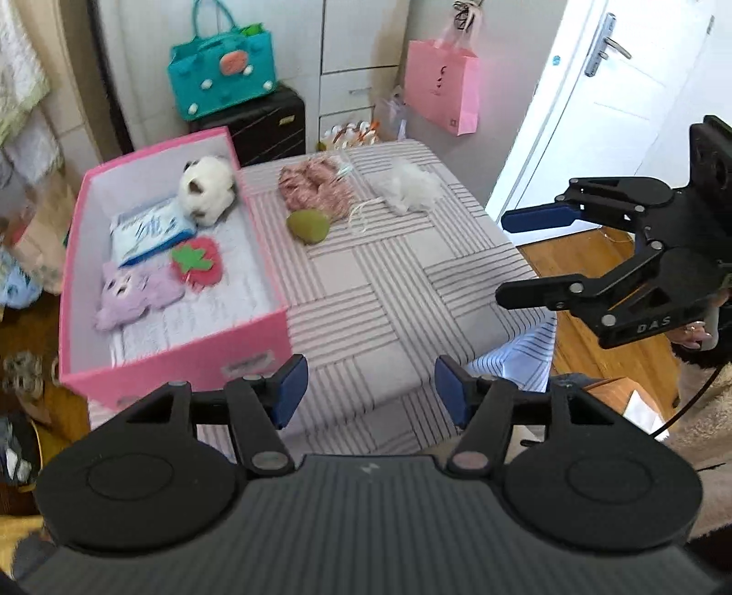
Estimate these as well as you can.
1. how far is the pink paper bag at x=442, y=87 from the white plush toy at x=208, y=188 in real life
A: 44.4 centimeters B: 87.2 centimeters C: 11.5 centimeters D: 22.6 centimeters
B
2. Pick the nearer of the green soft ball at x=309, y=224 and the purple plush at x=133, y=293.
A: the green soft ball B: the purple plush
B
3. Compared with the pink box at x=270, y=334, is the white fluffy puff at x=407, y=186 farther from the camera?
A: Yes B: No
A
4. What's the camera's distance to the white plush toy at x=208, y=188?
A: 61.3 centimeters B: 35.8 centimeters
B
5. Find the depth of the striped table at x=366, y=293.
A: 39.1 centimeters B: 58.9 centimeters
A
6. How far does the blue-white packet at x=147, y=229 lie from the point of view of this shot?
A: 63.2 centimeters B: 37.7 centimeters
B
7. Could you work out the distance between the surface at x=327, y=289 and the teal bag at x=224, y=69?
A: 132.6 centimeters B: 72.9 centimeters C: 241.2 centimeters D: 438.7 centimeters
B
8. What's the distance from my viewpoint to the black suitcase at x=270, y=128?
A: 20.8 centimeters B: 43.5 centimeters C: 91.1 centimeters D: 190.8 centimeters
C
